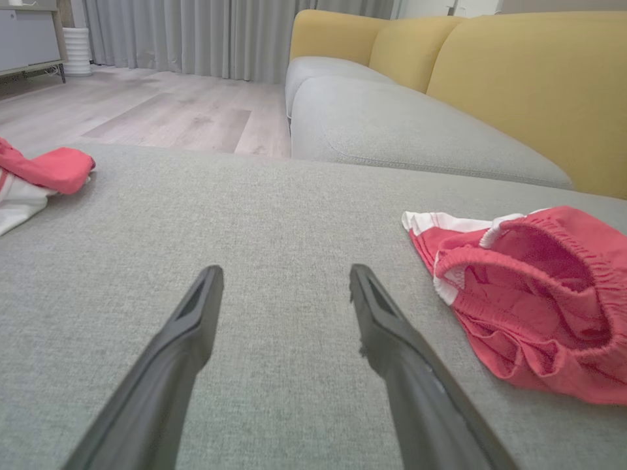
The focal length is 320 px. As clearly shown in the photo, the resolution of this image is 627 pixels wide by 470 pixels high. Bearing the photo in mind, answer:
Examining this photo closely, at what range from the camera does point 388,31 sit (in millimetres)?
2230

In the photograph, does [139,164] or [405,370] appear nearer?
[405,370]

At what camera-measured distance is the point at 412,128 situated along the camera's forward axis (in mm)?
736

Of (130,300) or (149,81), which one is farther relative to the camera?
(149,81)

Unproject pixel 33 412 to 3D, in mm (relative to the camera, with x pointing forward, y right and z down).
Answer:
(124, -124, 79)

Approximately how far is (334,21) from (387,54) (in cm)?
64.5

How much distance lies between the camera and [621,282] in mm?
174

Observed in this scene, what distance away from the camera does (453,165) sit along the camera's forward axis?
64.8 centimetres

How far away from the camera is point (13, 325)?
0.154 meters

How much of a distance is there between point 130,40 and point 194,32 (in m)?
0.670

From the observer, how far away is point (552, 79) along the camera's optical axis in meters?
0.858

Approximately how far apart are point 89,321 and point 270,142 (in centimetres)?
162.0

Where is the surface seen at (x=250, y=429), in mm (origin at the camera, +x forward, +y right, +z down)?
(137, -28, 87)

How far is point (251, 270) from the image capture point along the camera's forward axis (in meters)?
0.214

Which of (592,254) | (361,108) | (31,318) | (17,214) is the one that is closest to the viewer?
(31,318)

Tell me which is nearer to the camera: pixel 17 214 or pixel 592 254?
pixel 592 254

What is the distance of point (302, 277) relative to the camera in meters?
0.216

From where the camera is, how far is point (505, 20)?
1.136 m

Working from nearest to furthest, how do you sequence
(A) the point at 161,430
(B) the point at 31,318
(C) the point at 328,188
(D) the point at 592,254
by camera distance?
(A) the point at 161,430, (B) the point at 31,318, (D) the point at 592,254, (C) the point at 328,188

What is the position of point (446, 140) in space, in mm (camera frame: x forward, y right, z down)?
(705, 278, -198)

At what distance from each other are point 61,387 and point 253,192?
0.216 meters

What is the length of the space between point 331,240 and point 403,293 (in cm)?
6.9

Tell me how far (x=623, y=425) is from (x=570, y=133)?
32.45 inches
